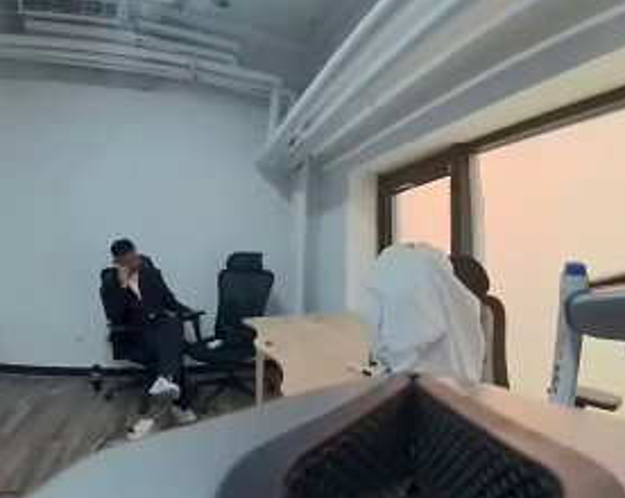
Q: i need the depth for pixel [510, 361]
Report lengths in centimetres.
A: 144 cm.
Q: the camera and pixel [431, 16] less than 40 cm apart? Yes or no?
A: No.
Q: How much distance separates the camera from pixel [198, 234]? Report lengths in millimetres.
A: 2922 mm.
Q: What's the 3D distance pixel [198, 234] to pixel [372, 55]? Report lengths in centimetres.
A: 209 cm.
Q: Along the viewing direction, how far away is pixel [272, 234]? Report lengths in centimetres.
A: 313 cm.
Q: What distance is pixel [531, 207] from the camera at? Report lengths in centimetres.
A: 133 cm.
